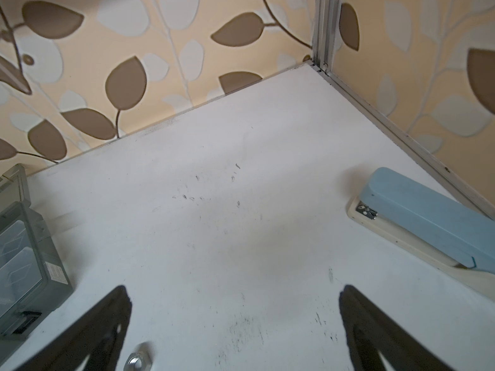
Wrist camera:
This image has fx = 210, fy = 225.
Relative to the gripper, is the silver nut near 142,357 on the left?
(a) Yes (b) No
(a)
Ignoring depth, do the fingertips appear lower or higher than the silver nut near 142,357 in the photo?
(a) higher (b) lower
(a)
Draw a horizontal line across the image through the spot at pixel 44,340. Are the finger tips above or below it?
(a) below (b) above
(b)
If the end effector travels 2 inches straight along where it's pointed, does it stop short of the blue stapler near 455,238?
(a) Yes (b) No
(a)
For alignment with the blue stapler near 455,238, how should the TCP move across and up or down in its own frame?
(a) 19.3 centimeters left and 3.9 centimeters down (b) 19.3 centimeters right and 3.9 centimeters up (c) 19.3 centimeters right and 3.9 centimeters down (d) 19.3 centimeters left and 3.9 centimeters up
(c)
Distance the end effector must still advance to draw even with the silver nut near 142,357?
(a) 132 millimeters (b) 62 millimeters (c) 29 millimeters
(b)
